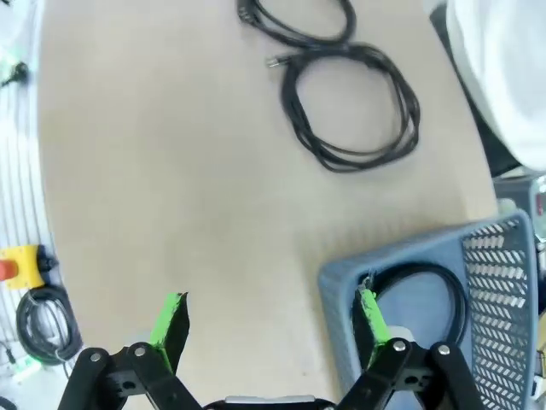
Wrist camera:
Seen from the camera, the spot at pixel [455, 131] lies at a depth of 0.367 meters.
Seen from the camera, the table at [171, 171] lies at a depth of 0.336 meters.
Seen from the camera, the basket at [502, 290] lies at a depth of 0.283 meters.
Seen from the camera, the spot at pixel [426, 204] lies at a depth of 0.358 meters.
Seen from the camera, the spot at pixel [90, 137] lies at a depth of 0.331 meters.
Seen from the camera, the spot at pixel [475, 352] lies at a depth of 0.340 meters.
A straight line from the table at [171, 171] to the basket at [502, 290] would be 0.413 meters long.
By my estimate, the spot at pixel [490, 277] is 0.305 meters from the camera.
